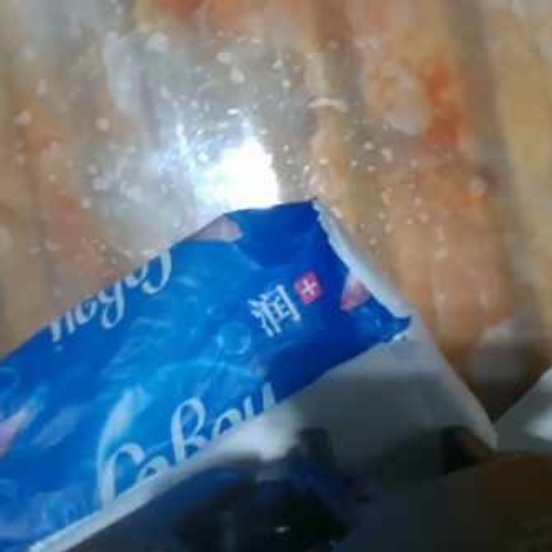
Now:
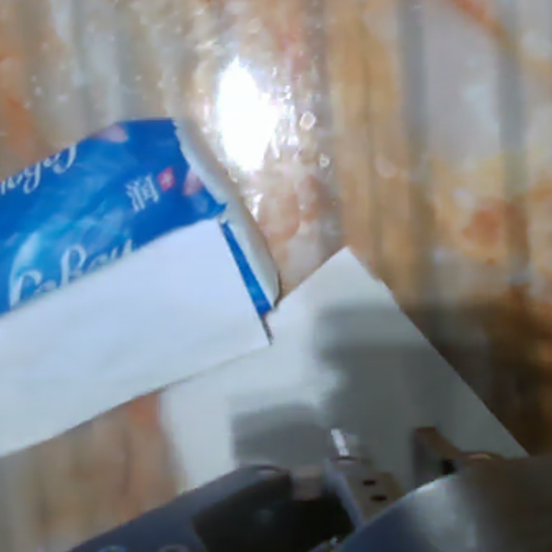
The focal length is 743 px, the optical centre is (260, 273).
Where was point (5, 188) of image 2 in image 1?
[74, 324]
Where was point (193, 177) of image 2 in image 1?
[355, 283]
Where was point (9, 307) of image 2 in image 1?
[99, 504]
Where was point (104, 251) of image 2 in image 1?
[234, 403]
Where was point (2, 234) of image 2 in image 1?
[79, 396]
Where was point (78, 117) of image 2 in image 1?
[159, 213]
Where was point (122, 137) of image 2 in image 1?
[236, 235]
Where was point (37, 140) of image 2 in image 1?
[104, 250]
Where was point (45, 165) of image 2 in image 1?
[128, 285]
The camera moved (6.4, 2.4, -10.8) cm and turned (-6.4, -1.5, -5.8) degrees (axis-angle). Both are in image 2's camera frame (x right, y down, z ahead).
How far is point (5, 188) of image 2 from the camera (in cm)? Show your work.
Match in image 1: (74, 324)
Lens distortion: small
Corrected for the turn = (74, 324) rotated by (6.4, 1.5, 5.8) degrees = (95, 223)
Parallax in x = 95 - 5 = 90 px
Pixels from centre = 95 - 260 = -165 px
Depth = (focal length · move right - pixels from centre · move ahead) / parallax = (743 · 6.4 - (-165) · (-10.8)) / 90 = (4755.2 - 1782) / 90 = 2973.2 / 90 = 33.0 cm
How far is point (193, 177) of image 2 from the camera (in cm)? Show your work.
Match in image 1: (355, 283)
Lens distortion: small
Corrected for the turn = (355, 283) rotated by (6.4, 1.5, 5.8) degrees = (378, 210)
Parallax in x = 378 - 193 = 185 px
Pixels from centre = 378 - 260 = 118 px
Depth = (focal length · move right - pixels from centre · move ahead) / parallax = (743 · 6.4 - 118 · (-10.8)) / 185 = (4755.2 - (-1274.4)) / 185 = 6029.6 / 185 = 32.6 cm
